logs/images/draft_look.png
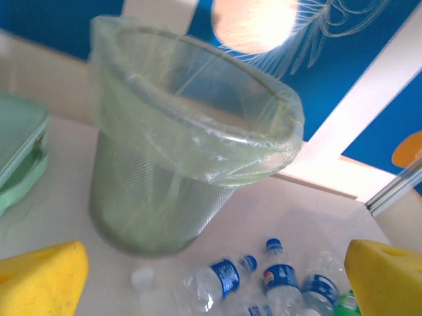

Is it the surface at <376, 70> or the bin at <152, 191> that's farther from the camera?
The surface at <376, 70>
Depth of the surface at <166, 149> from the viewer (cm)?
25.9 centimetres
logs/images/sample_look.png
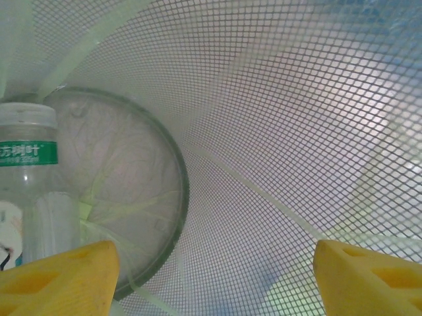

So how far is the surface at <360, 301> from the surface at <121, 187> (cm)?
24.5 centimetres
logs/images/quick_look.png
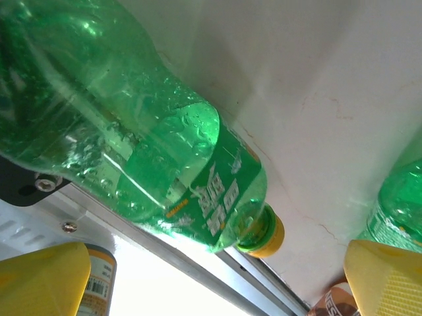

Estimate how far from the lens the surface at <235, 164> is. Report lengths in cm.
10.1 centimetres
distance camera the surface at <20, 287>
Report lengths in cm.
6.4 centimetres
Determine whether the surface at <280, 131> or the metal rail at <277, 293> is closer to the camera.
The surface at <280, 131>
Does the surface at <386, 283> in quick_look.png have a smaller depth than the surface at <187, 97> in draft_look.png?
Yes
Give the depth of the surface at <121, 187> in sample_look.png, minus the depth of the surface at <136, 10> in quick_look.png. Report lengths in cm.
16.8 centimetres
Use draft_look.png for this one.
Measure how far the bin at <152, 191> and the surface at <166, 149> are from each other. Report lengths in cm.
8.1 centimetres
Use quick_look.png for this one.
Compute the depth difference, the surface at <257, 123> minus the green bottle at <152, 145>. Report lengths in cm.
5.3 centimetres
